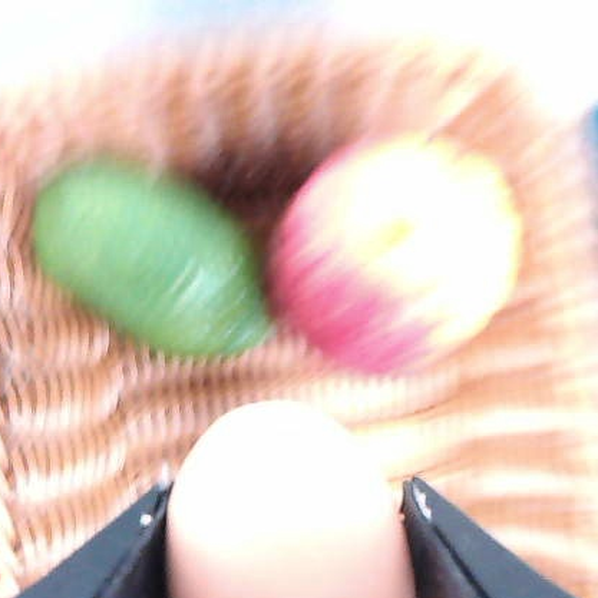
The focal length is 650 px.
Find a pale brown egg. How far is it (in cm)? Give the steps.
Position in the image: (291, 577)
Opposite edges: (168, 544), (406, 544)
Size in pixels = 406 - 168 = 238 px
Actual size: about 4.1 cm
Depth = focal length * actual size / size in pixels = 650 * 4.1 / 238 = 11.2 cm
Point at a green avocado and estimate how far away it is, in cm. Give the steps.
Position in the image: (131, 240)
Opposite edges: (37, 199), (266, 313)
Size in pixels = sqrt((266 - 37)^2 + (313 - 199)^2) = 256 px
Actual size: about 7.9 cm
Depth = focal length * actual size / size in pixels = 650 * 7.9 / 256 = 20.1 cm
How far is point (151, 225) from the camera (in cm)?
19.7
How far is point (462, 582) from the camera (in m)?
0.089
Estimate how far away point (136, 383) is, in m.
0.246
